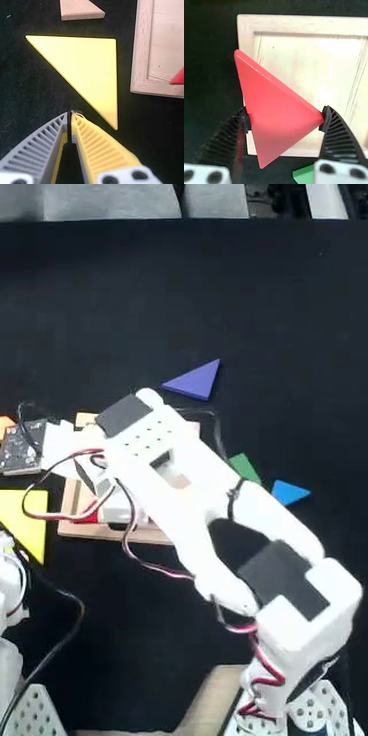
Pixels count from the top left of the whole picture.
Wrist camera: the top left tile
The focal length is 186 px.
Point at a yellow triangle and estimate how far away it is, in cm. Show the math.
Location: (83, 67)
Opposite edges: (70, 84), (115, 39)
Size in the image = √((115 − 70)² + (84 − 39)²) = 64 px
Physical size ≈ 4.9 cm
Distance from the camera = focal length × physical size ÷ size in the image = 186 × 4.9 ÷ 64 = 14.2 cm
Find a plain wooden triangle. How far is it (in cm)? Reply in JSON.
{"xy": [77, 7], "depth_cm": 14.7}
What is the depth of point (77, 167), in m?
0.132
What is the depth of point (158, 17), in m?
0.147
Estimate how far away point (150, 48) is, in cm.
14.4
